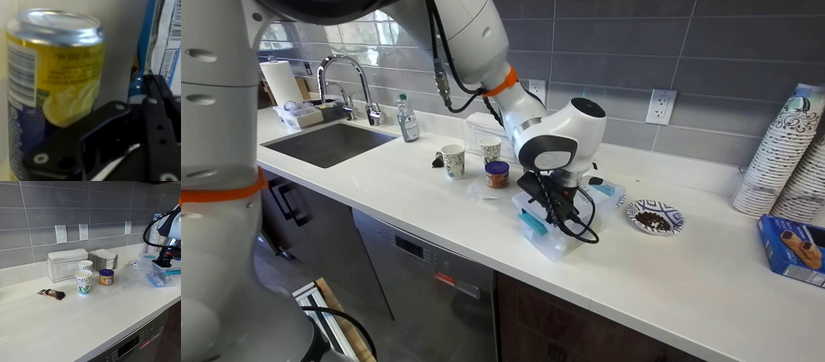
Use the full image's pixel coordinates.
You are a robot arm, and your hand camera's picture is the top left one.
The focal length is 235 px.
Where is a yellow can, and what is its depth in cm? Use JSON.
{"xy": [56, 78], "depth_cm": 12.4}
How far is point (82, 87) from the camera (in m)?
0.133
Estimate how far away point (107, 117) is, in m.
0.110
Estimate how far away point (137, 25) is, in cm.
18.9
